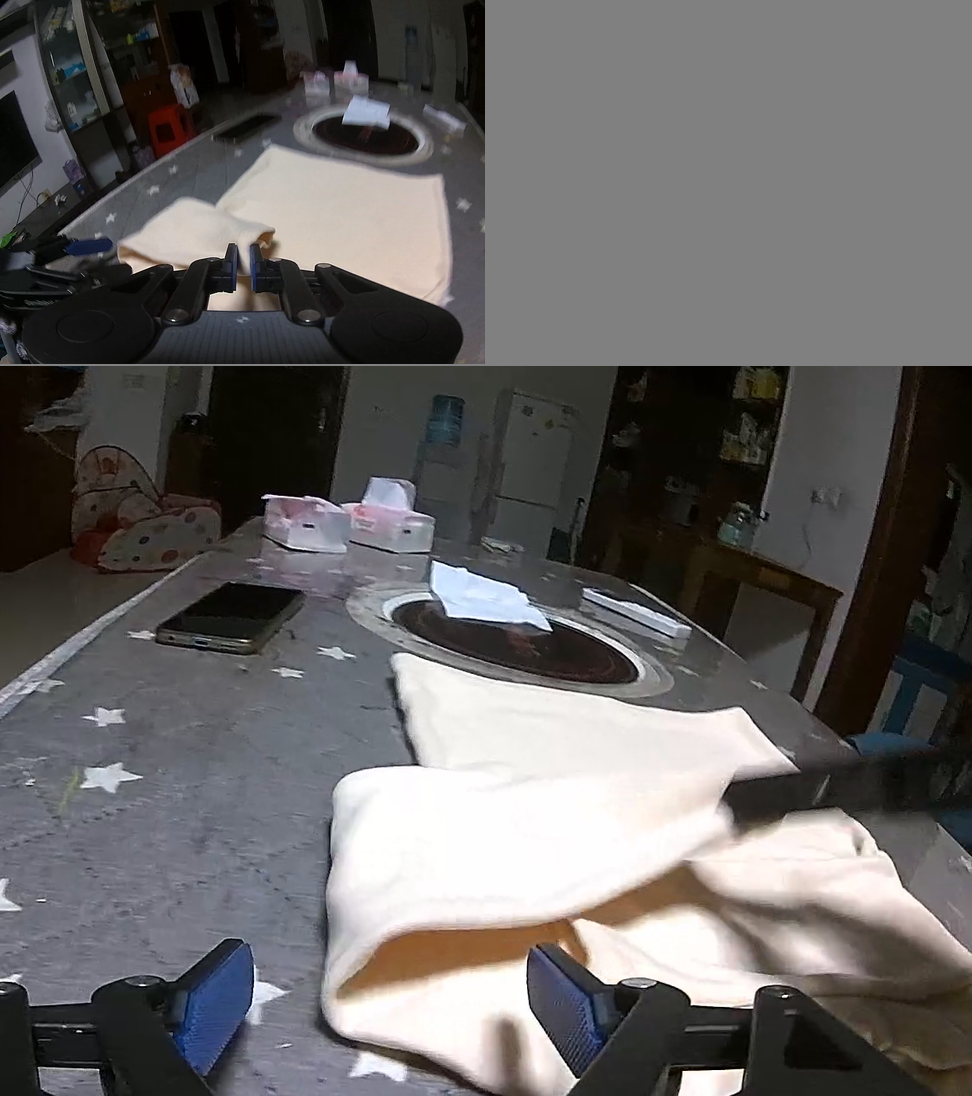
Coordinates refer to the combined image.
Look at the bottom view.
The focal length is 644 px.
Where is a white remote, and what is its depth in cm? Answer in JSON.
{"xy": [634, 613], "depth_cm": 76.7}
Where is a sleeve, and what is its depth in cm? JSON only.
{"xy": [518, 847], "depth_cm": 21.2}
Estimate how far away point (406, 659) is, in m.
0.40
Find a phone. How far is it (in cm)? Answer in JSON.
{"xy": [232, 617], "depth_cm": 45.6}
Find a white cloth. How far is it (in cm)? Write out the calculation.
Pixel: (483, 596)
Opposite edges: (429, 586), (542, 612)
Size in the image = √((542 − 429)² + (612 − 586)²) = 116 px
True size ≈ 12.8 cm
Depth = focal length × true size / size in the image = 644 × 12.8 / 116 = 71.1 cm
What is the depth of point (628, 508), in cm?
405.7
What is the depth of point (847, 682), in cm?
208.9
